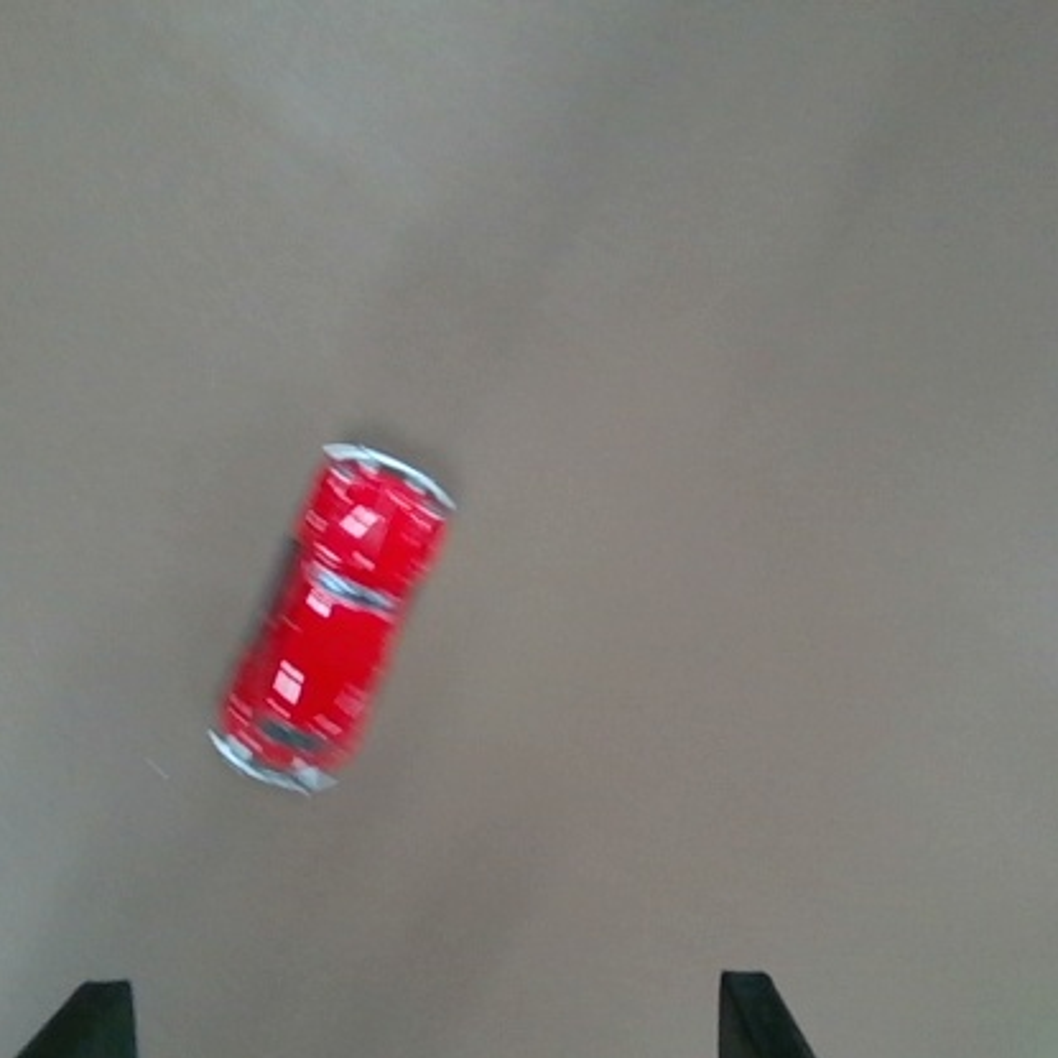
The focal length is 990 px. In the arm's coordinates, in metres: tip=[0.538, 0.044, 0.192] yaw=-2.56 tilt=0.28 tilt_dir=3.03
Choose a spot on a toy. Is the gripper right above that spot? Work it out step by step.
Toy: at (330, 620)
Going straight down, the gripper lands at: (350, 679)
Gap right in the picture ≈ -0.006 m
Gap up in the picture ≈ 0.020 m
Picture right, in the arm's axes = (cos(yaw), sin(yaw)) = (cos(-2.56), sin(-2.56)) = (-0.836, -0.549)
Picture up, in the arm's axes = (-sin(yaw), cos(yaw)) = (0.549, -0.836)
Move = gap right · picture right + gap up · picture up = -0.006 · (-0.836, -0.549) + 0.020 · (0.549, -0.836) = (0.016, -0.013) m
Goal = tip + move = (0.538, 0.044) + (0.016, -0.013) = (0.554, 0.031) m
Length of the move = √(0.016² + (-0.013)²) = 0.021 m
Lined up (within 0.02 m)? 0.021 ≥ 0.02, so no
